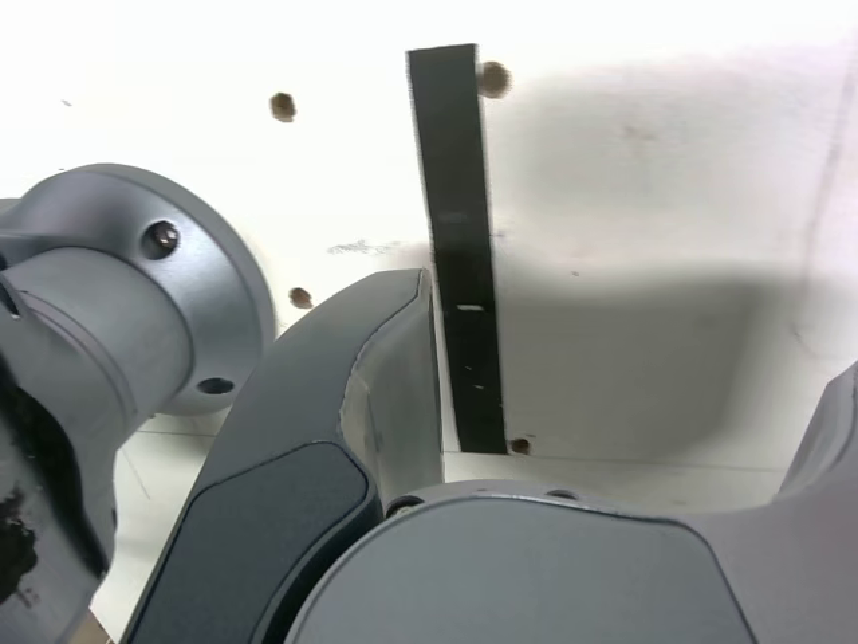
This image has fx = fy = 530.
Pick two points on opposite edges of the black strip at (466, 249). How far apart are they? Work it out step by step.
Actual size ≈ 1.8 cm
Edge pixels: (434, 252), (489, 248)
Size in pixels = √((489 − 434)² + (252 − 248)²) = 55 px
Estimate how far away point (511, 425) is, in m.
0.20
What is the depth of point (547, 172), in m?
0.15
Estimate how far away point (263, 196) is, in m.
0.17
